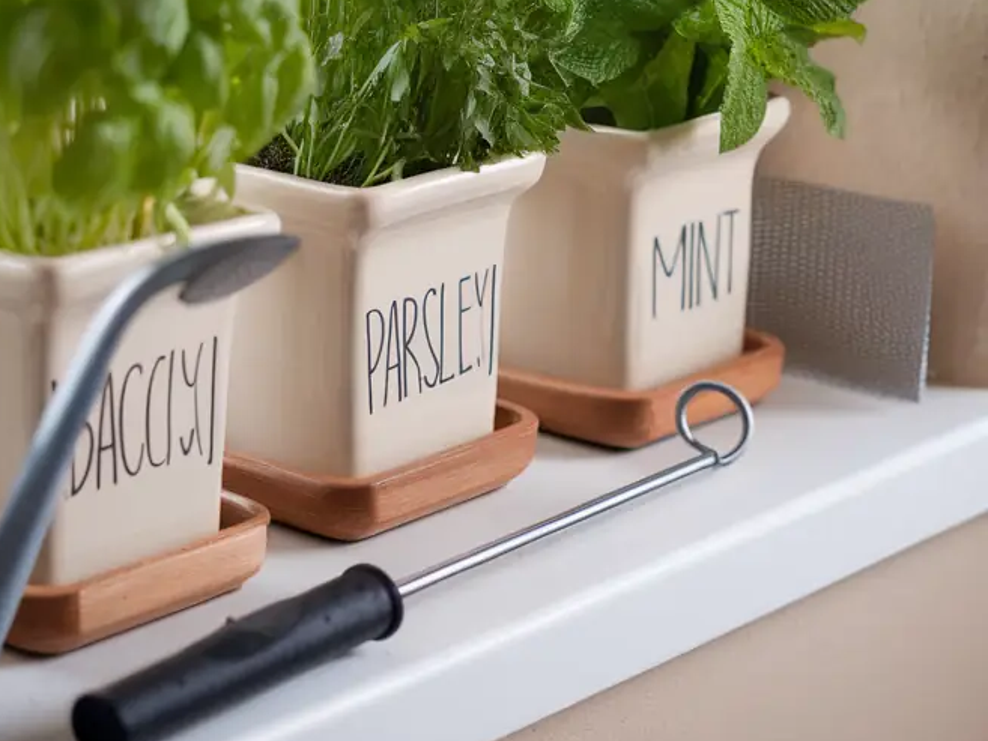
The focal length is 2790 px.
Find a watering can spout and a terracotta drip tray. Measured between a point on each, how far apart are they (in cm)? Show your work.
Watering can spout: pixel (65, 430), depth ~ 83.6 cm
Terracotta drip tray: pixel (388, 487), depth ~ 103.4 cm
Difference across the image ~ 10.9 cm
Depth difference = 103.4 - 83.6 = 19.8 cm
Total distance = sqrt(difference across the image**2 + depth difference**2) = sqrt(10.9**2 + 19.8**2) = 22.6 cm
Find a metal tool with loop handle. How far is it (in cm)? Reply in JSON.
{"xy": [336, 615], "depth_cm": 93.8}
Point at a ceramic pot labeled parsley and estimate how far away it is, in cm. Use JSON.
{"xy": [391, 105], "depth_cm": 104.3}
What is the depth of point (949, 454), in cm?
117.3
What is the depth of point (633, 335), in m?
1.152
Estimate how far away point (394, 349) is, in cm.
103.5
